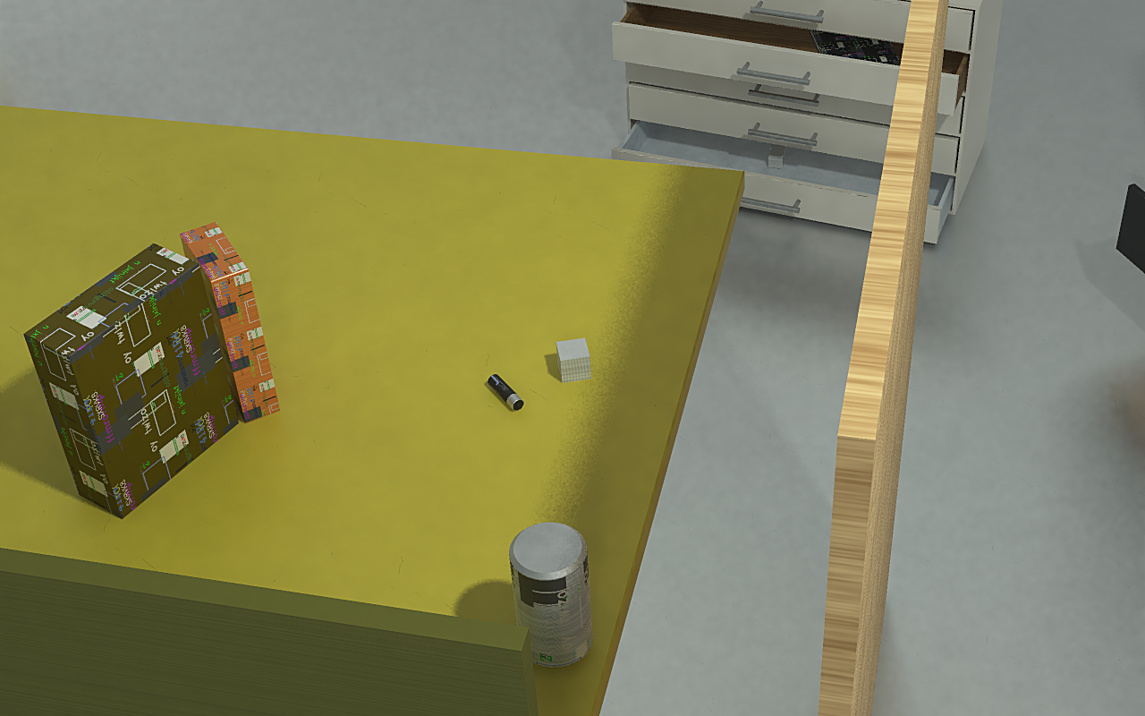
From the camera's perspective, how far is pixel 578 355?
1720mm

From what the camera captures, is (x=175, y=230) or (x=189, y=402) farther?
(x=175, y=230)

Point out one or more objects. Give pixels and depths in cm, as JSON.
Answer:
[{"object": "cube", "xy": [573, 360], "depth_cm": 171.8}, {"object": "box", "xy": [234, 320], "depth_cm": 163.2}]

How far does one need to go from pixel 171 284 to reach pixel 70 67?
243.9 cm

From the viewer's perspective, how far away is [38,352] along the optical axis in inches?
59.56

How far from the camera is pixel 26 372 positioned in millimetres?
1795

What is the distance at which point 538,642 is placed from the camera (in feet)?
4.671

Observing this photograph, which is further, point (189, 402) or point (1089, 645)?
point (1089, 645)

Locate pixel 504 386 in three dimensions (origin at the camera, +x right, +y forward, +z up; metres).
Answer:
(-0.071, 1.715, -0.029)

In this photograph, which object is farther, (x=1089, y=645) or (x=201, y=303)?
(x=1089, y=645)

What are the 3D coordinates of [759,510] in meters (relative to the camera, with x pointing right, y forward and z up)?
(0.294, 2.604, -0.241)

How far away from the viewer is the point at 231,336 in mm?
1641

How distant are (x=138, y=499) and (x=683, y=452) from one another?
49.17 inches

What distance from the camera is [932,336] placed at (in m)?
2.903

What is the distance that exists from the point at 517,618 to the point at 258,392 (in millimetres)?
427

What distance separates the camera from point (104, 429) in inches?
61.02

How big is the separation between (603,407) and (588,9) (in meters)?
2.336

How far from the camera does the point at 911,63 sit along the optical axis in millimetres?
1168
